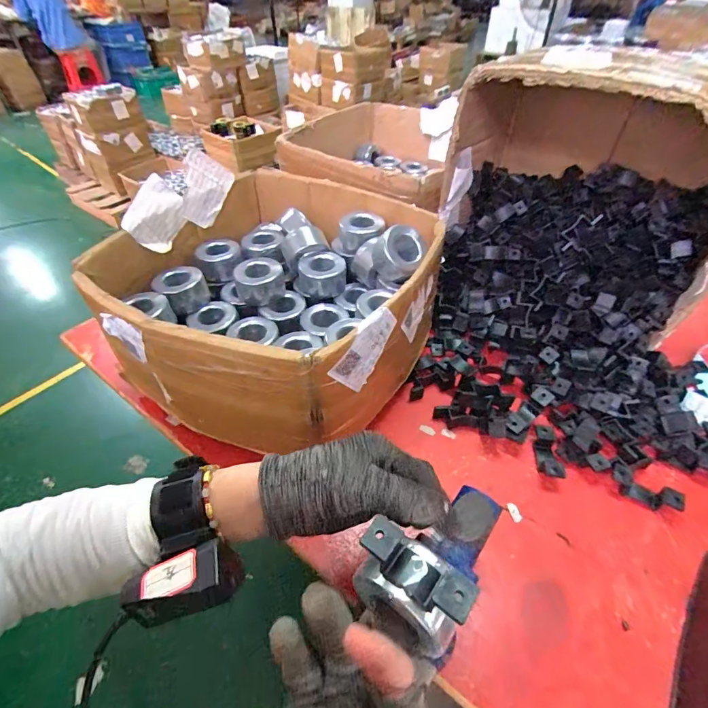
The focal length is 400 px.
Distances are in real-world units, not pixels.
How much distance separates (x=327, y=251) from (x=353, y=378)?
0.252 metres

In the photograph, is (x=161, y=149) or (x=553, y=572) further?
(x=161, y=149)

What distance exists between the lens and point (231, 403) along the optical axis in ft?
1.257

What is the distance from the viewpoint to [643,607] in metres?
0.344

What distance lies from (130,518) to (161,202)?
0.399 meters

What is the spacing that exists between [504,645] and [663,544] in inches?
7.59

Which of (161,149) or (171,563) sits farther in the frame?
(161,149)

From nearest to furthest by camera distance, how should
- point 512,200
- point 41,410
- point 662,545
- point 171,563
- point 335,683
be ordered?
1. point 335,683
2. point 171,563
3. point 662,545
4. point 512,200
5. point 41,410

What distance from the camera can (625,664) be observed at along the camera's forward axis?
1.033 ft

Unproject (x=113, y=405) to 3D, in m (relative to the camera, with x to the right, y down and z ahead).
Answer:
(-0.920, 0.199, 1.510)

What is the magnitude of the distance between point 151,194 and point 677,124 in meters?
0.685

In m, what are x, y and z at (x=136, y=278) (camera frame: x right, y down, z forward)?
(-0.273, -0.094, 0.496)

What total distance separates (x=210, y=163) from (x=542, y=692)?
66.3cm

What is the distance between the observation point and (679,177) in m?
0.548

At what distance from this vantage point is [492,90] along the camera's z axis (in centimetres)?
51.6

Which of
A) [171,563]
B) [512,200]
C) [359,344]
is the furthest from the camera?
[512,200]

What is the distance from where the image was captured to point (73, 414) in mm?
1475

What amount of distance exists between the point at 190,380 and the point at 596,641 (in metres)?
0.421

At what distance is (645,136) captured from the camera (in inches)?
21.48

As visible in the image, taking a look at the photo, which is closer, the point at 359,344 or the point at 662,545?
the point at 359,344

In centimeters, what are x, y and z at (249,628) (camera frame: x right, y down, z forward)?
(-12.4, 32.7, 47.0)

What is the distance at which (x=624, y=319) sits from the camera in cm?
51.6

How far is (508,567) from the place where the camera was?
0.365 m
